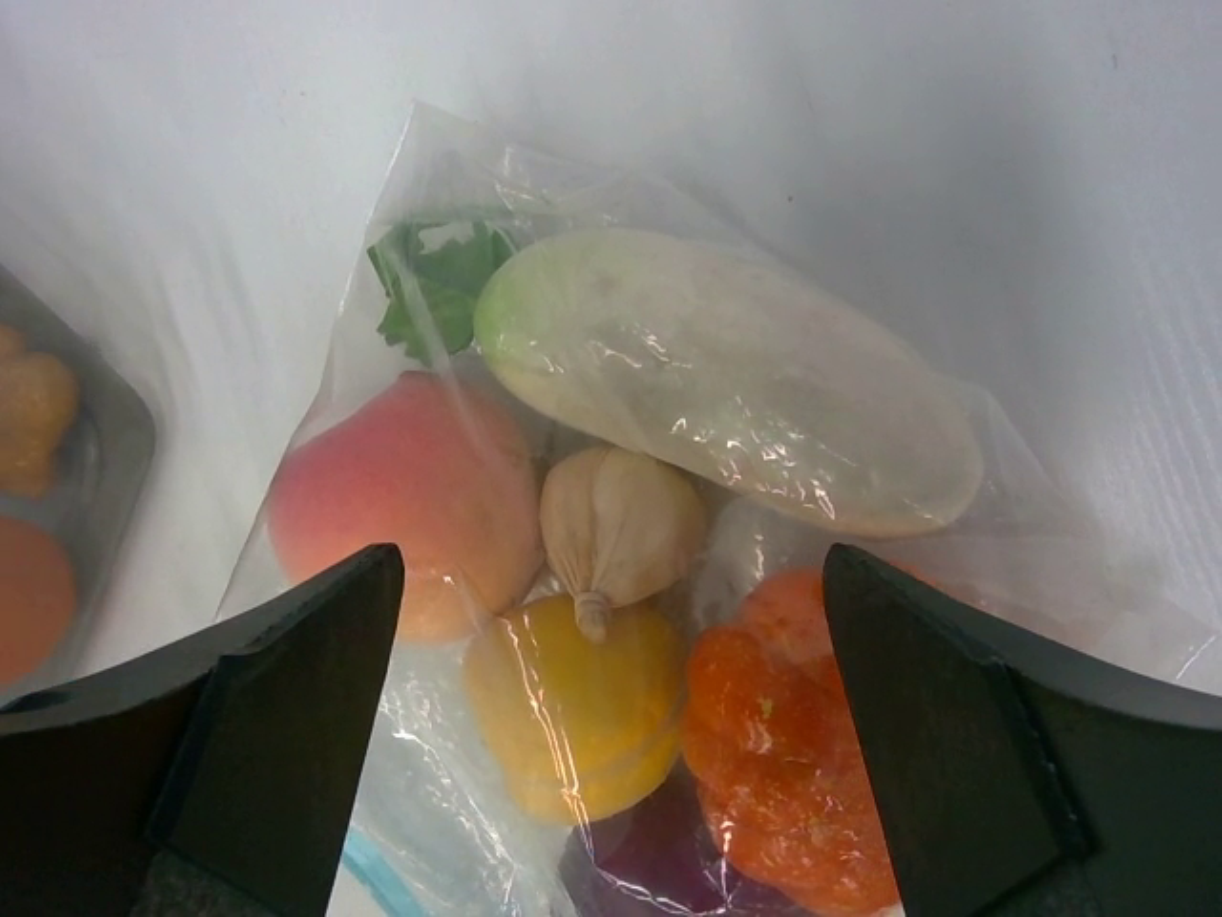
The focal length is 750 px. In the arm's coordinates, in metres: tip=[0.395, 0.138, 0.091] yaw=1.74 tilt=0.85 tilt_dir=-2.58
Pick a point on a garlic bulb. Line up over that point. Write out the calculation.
Garlic bulb: at (621, 520)
Spot straight below the gripper: (688, 522)
Gap right in the picture ≈ -0.014 m
Gap up in the picture ≈ 0.001 m
Picture right, in the arm's axes = (cos(yaw), sin(yaw)) = (cos(1.74), sin(1.74)) = (-0.168, 0.986)
Picture up, in the arm's axes = (-sin(yaw), cos(yaw)) = (-0.986, -0.168)
Move = gap right × picture right + gap up × picture up = -0.014 × (-0.168, 0.986) + 0.001 × (-0.986, -0.168) = (0.001, -0.014) m
Target = tip + move = (0.395, 0.138) + (0.001, -0.014) = (0.396, 0.124) m
Length of the move = √(0.001² + (-0.014)²) = 0.014 m
Lined up before moving (within 0.02 m)? 0.014 < 0.02, so yes
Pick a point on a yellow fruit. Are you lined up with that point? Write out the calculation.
Yellow fruit: at (573, 707)
Spot straight below the gripper: (688, 522)
Gap right in the picture ≈ -0.022 m
Gap up in the picture ≈ -0.044 m
Picture right, in the arm's axes = (cos(yaw), sin(yaw)) = (cos(1.74), sin(1.74)) = (-0.168, 0.986)
Picture up, in the arm's axes = (-sin(yaw), cos(yaw)) = (-0.986, -0.168)
Move = gap right × picture right + gap up × picture up = -0.022 × (-0.168, 0.986) + (-0.044) × (-0.986, -0.168) = (0.047, -0.014) m
Target = tip + move = (0.395, 0.138) + (0.047, -0.014) = (0.442, 0.124) m
Length of the move = √(0.047² + (-0.014)²) = 0.049 m
Lined up (within 0.02 m)? 0.049 ≥ 0.02, so no
